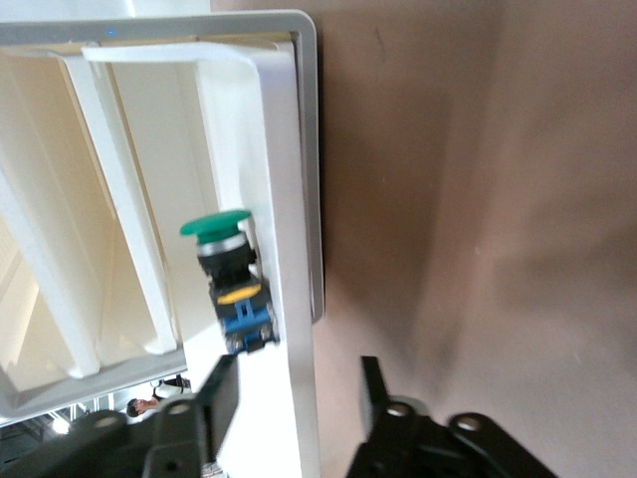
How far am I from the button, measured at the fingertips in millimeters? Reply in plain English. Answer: The button sits 72 mm from the gripper's fingertips.
